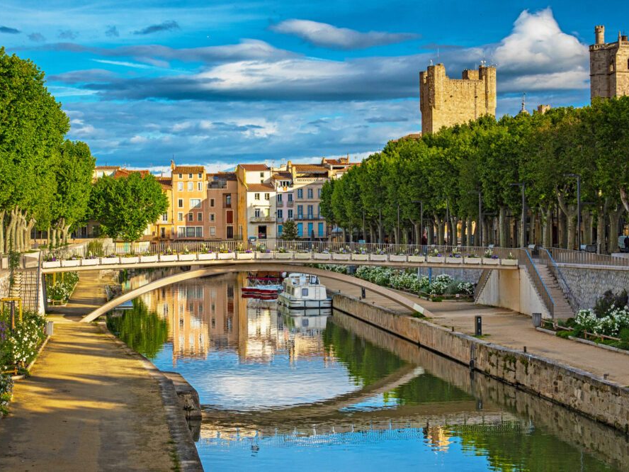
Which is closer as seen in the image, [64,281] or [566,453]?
[566,453]

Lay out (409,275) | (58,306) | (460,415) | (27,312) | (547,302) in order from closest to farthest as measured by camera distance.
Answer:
1. (460,415)
2. (27,312)
3. (547,302)
4. (58,306)
5. (409,275)

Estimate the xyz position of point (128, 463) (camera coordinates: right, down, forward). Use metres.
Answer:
(-4.33, 5.30, 22.35)

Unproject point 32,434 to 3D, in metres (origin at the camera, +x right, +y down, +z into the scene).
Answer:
(-7.29, 5.11, 24.75)

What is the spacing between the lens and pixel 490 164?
222 ft

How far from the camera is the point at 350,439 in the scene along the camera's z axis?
33496 millimetres

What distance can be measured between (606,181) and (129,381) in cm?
2943

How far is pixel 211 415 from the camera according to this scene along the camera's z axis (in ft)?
119

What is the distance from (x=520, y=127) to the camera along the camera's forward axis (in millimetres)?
68017

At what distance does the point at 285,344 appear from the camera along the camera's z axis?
191 ft

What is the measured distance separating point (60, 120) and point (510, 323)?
4267 centimetres

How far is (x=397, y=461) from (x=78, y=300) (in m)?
43.4

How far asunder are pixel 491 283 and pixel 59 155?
3654 centimetres

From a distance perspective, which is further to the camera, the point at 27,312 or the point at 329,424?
the point at 27,312

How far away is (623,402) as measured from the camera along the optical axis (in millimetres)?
30426

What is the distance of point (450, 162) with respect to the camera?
255 feet

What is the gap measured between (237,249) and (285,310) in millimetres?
24402

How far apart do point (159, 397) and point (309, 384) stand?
45.8ft

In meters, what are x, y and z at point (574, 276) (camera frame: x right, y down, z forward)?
(13.84, 2.17, 51.60)

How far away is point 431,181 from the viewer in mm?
79745

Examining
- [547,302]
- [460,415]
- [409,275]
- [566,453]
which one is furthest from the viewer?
[409,275]

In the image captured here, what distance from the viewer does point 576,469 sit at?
29.1m
